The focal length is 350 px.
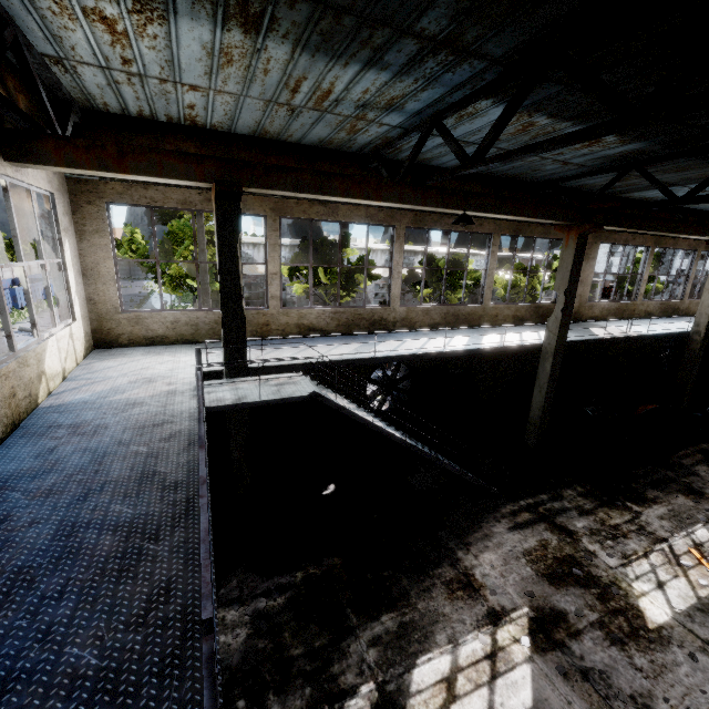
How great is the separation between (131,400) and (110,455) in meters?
1.88

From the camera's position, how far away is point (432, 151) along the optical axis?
9922mm

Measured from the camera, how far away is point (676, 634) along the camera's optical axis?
6734mm

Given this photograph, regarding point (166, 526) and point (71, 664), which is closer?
point (71, 664)

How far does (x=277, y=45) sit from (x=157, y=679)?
7293 mm

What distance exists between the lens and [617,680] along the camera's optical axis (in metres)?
5.94

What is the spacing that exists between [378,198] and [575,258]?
6.81 m

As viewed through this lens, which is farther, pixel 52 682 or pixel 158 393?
pixel 158 393

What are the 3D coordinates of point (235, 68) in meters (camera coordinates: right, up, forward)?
(-1.99, 4.78, 5.92)

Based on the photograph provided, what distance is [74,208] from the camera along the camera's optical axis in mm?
8148

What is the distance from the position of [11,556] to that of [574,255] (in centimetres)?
1306

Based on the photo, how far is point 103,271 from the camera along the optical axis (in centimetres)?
869

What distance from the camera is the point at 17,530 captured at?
3.34 meters

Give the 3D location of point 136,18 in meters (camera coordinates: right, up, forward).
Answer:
(-2.92, 4.51, 4.75)

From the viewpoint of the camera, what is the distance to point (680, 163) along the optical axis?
10.3 meters

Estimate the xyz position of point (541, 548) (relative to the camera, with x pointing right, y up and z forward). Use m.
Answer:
(4.53, -4.71, 8.59)

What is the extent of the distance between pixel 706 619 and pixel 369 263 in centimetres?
2454

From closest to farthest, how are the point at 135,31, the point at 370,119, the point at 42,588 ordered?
the point at 42,588 → the point at 135,31 → the point at 370,119

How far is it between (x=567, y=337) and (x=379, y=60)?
10633mm

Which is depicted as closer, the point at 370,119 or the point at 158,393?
the point at 158,393

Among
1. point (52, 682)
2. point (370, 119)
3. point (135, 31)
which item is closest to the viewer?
point (52, 682)

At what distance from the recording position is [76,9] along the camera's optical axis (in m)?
4.62

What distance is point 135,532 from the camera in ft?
11.1
